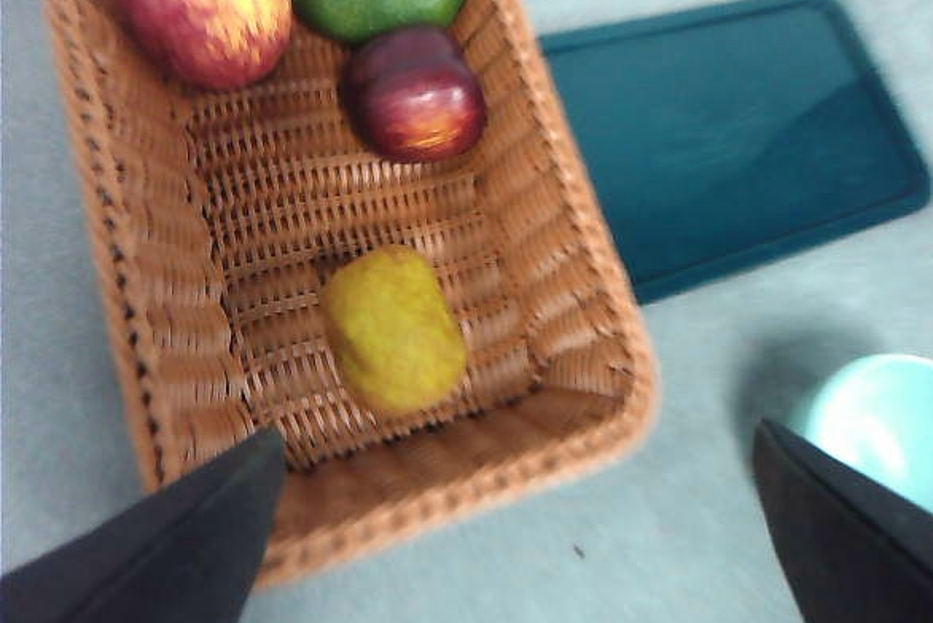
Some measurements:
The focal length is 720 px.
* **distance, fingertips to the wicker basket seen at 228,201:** 25.6 centimetres
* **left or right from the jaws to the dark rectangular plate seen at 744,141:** right
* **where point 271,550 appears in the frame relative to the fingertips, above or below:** below
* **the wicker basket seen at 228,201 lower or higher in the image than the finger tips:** higher
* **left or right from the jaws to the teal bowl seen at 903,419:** right
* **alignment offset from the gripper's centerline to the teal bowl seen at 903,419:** 20.2 centimetres to the right, then 13.9 centimetres down
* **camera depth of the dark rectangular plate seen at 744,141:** 43.0 centimetres
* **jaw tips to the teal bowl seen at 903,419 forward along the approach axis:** 22.9 centimetres
